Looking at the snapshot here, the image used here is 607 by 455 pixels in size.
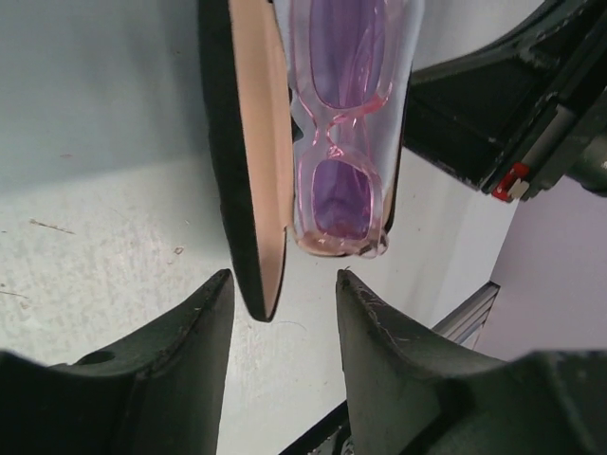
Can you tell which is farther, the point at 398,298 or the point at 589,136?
the point at 398,298

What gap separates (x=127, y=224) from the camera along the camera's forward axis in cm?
16.6

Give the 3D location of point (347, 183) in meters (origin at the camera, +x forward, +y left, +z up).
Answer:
(0.204, -0.022, 0.022)

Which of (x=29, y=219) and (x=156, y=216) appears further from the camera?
(x=156, y=216)

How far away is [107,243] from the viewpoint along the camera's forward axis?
16.3 centimetres

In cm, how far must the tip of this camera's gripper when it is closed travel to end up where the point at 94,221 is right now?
7.7

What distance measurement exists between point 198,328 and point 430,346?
4.8 centimetres

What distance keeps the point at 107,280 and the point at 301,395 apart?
0.229 meters

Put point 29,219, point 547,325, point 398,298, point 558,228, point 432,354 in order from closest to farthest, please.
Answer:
point 432,354 < point 29,219 < point 398,298 < point 558,228 < point 547,325

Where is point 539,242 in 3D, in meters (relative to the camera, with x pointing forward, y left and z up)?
(0.634, -0.360, -0.023)

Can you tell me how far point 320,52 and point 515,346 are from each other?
0.703 m

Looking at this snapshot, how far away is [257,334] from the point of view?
0.869 feet

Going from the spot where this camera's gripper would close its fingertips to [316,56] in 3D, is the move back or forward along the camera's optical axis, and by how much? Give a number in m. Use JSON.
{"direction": "forward", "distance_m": 0.031}

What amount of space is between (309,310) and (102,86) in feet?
0.683

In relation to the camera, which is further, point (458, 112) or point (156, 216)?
point (458, 112)

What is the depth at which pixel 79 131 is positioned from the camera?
0.453ft

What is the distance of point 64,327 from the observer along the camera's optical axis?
0.541 ft

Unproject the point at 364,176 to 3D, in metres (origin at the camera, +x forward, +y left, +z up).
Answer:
(0.203, -0.030, 0.025)

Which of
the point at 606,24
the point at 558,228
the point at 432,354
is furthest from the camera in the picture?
the point at 558,228

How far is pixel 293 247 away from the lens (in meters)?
0.254

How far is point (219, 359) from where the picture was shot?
0.110m

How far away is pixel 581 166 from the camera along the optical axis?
0.201 meters

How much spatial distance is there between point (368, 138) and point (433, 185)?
0.186 metres

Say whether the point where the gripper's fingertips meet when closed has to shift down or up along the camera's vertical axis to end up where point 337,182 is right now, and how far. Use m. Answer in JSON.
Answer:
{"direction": "up", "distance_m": 0.041}

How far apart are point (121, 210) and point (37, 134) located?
1.67 inches

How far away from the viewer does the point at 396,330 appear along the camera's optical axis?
89 mm

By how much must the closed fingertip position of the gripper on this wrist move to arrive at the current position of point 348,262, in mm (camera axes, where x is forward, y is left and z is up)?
(162, -41, -8)
